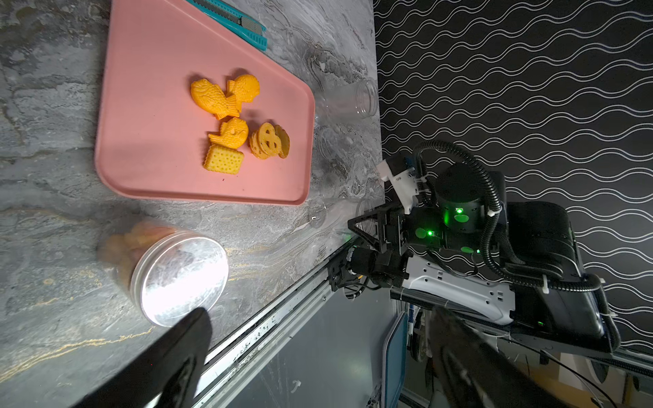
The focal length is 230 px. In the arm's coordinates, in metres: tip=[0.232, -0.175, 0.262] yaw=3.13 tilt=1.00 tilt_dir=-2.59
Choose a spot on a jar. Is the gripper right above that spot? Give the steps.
Jar: at (168, 264)
Spot straight below the gripper: (321, 322)
Error right in the image ≈ -0.011 m
Error up in the image ≈ 0.004 m
Image right, in the arm's axes = (cos(yaw), sin(yaw)) = (cos(3.13), sin(3.13)) = (-1.000, 0.012)
Image up, in the arm's axes = (-sin(yaw), cos(yaw)) = (-0.012, -1.000)
Move = error right * image right + error up * image up = -0.011 * (-1.000, 0.012) + 0.004 * (-0.012, -1.000) = (0.011, -0.004) m
Target = tip + move = (0.232, -0.175) + (0.011, -0.004) = (0.243, -0.179) m
Length of the move = sqrt(0.011^2 + (-0.004)^2) = 0.012 m
Lined up (within 0.02 m)? 0.012 < 0.02, so yes
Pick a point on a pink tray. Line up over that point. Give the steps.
Pink tray: at (171, 47)
Spot straight below the gripper: (321, 322)
Error right in the image ≈ 0.031 m (measured parallel to the ground, though from here the point appears left of the landing spot)
Error up in the image ≈ 0.209 m
Image right, in the arm's axes = (cos(yaw), sin(yaw)) = (cos(3.13), sin(3.13)) = (-1.000, 0.012)
Image up, in the arm's axes = (-sin(yaw), cos(yaw)) = (-0.012, -1.000)
Move = error right * image right + error up * image up = 0.031 * (-1.000, 0.012) + 0.209 * (-0.012, -1.000) = (-0.034, -0.209) m
Target = tip + move = (0.232, -0.175) + (-0.034, -0.209) = (0.198, -0.384) m
Length of the move = sqrt((-0.034)^2 + (-0.209)^2) = 0.212 m
Already lined up (within 0.02 m)? 0.212 >= 0.02, so no
